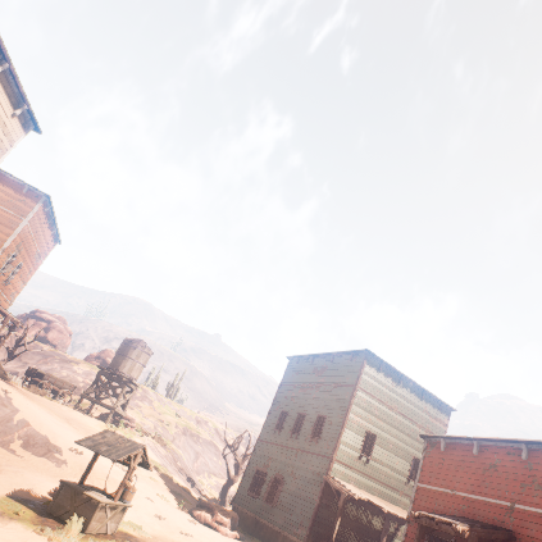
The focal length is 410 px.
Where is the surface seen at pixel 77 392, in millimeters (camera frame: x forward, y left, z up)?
(40724, 18671, -12199)

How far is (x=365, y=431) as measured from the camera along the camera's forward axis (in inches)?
842

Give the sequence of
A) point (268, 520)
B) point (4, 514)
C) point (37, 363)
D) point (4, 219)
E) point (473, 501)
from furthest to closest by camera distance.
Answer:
point (37, 363) → point (4, 219) → point (268, 520) → point (473, 501) → point (4, 514)

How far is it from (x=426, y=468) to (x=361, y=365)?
6.59m

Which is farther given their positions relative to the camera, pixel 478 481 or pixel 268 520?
pixel 268 520

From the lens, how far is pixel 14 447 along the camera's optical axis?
16855 mm

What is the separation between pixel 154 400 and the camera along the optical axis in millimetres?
48621

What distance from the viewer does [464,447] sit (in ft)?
51.2

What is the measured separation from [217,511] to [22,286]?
2353 cm

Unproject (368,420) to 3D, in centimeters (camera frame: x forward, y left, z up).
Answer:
(2163, -546, -838)

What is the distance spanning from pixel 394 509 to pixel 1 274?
2765 cm

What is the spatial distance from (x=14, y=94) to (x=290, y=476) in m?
21.0

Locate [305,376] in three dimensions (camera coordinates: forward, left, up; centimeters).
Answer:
(2641, -241, -708)

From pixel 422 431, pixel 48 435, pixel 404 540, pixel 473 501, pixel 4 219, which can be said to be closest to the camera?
pixel 473 501

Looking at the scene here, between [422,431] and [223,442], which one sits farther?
[223,442]

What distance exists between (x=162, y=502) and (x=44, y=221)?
2102 cm

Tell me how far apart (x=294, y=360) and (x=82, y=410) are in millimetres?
19968

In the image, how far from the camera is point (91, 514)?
10.3 metres

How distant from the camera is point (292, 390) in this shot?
1051 inches

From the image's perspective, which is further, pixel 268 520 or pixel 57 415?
pixel 57 415

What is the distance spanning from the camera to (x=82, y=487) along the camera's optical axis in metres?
11.0

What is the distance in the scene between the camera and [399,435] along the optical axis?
73.8 feet

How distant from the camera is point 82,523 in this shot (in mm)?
10251
